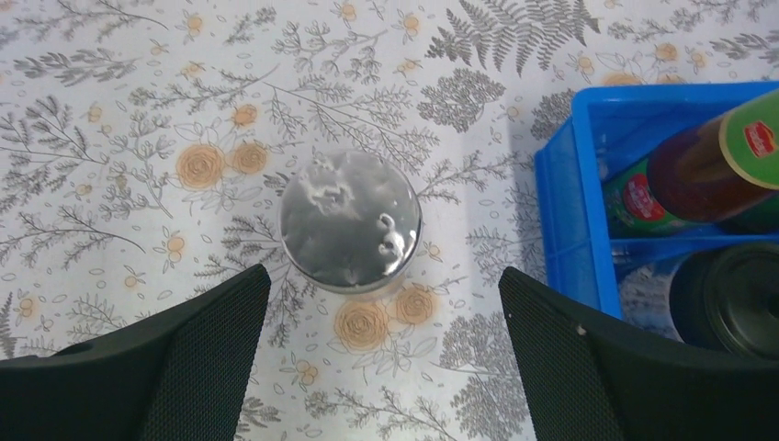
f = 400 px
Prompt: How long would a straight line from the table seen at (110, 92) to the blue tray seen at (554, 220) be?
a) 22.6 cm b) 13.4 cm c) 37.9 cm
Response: c

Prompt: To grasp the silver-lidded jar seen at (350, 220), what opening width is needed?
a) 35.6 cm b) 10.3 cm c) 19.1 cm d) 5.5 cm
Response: d

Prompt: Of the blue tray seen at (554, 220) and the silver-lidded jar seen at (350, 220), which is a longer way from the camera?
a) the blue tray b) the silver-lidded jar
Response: a

